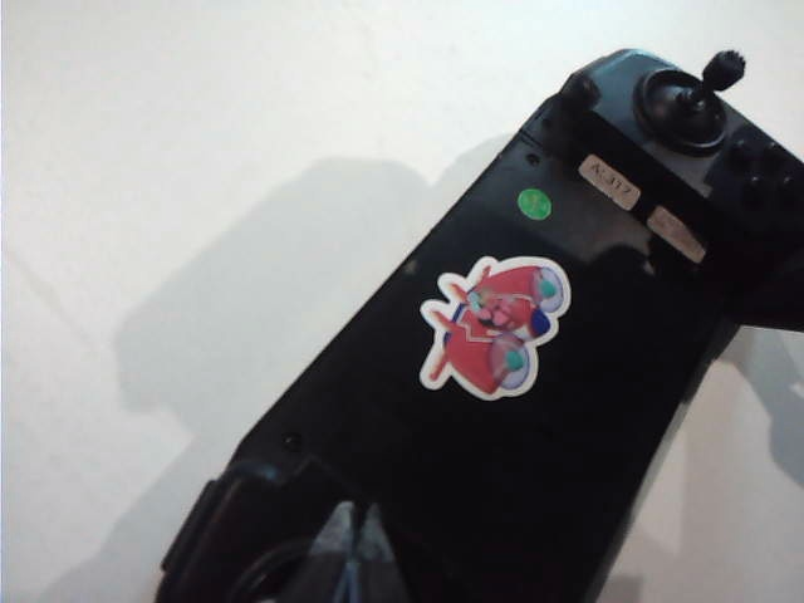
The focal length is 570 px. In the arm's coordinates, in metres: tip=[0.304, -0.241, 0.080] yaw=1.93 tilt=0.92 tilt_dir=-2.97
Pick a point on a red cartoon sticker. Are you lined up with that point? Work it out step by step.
Red cartoon sticker: at (493, 324)
Where the gripper would land if it went straight down: (321, 533)
Error right in the image: about 0.035 m
Error up in the image: about 0.048 m
Image right, in the arm's axes = (cos(yaw), sin(yaw)) = (cos(1.93), sin(1.93)) = (-0.352, 0.936)
Image up, in the arm's axes = (-sin(yaw), cos(yaw)) = (-0.936, -0.352)
Move = error right * image right + error up * image up = 0.035 * (-0.352, 0.936) + 0.048 * (-0.936, -0.352) = (-0.057, 0.016) m
Target = tip + move = (0.304, -0.241) + (-0.057, 0.016) = (0.247, -0.225) m
Length of the move = sqrt((-0.057)^2 + 0.016^2) = 0.059 m
Lined up (within 0.02 m)? 0.059 >= 0.02, so no
